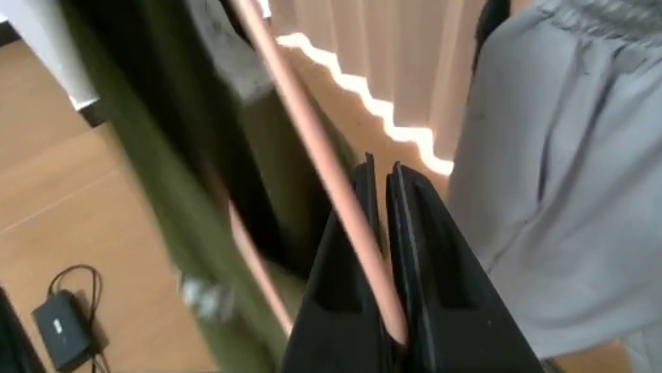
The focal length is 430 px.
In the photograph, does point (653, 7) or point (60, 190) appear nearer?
point (653, 7)

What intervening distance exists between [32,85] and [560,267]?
2.079 m

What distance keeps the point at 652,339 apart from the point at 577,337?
131 millimetres

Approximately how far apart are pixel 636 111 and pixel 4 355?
0.531 meters

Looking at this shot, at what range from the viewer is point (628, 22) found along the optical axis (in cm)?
22.6

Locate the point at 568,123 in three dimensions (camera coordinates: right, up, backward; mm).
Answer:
(161, 43, -278)

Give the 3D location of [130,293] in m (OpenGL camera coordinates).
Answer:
(-0.564, -0.303, -1.213)

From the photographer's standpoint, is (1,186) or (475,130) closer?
(475,130)

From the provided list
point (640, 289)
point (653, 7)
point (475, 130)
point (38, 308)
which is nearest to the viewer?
point (653, 7)

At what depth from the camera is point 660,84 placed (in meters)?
0.248

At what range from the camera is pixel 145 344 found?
3.677 ft

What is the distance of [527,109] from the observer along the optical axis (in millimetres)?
279

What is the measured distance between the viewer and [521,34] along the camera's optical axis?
24.1 cm

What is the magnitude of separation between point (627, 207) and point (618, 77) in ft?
0.500

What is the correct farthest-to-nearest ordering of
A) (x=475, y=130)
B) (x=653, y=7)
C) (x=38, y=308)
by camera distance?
(x=38, y=308)
(x=475, y=130)
(x=653, y=7)

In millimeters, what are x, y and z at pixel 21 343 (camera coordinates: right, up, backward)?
(-278, -142, -390)

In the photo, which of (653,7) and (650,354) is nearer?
(653,7)

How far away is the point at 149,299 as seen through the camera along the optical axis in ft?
3.911

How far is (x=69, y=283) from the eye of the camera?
1266mm

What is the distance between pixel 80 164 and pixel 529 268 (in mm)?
1536

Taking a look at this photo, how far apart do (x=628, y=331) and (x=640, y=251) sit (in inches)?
7.99

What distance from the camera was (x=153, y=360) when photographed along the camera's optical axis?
1094 millimetres

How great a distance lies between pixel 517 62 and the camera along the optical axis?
255mm
